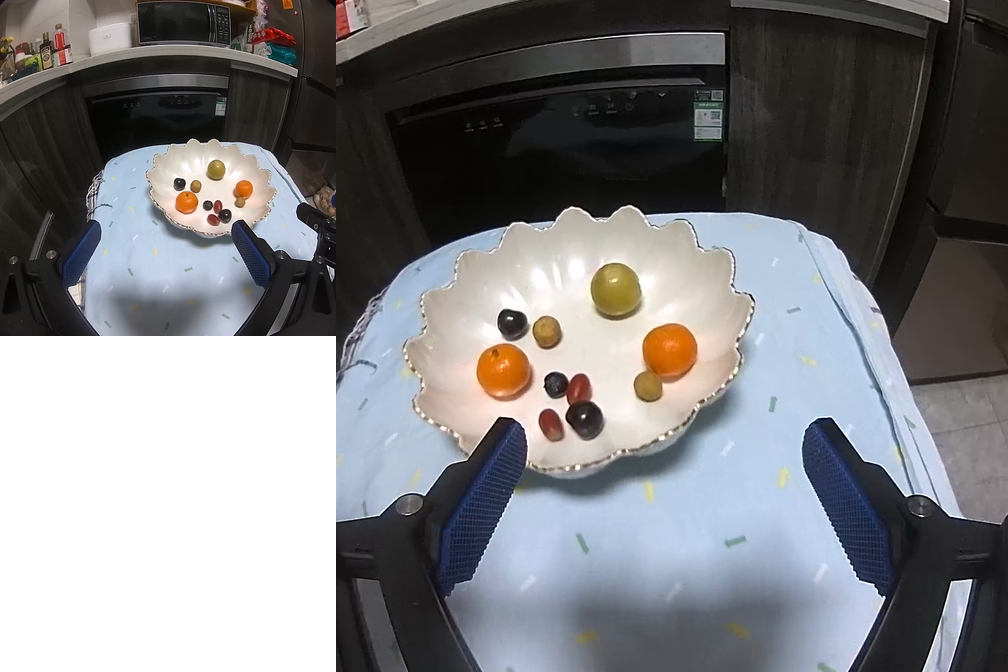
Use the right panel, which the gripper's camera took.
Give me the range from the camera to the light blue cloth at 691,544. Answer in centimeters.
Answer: 23.2
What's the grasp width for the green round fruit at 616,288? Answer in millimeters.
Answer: 45
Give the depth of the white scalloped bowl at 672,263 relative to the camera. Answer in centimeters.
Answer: 38.5
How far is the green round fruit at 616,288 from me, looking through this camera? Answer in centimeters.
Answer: 35.7
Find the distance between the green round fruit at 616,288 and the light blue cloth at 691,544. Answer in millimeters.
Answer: 221
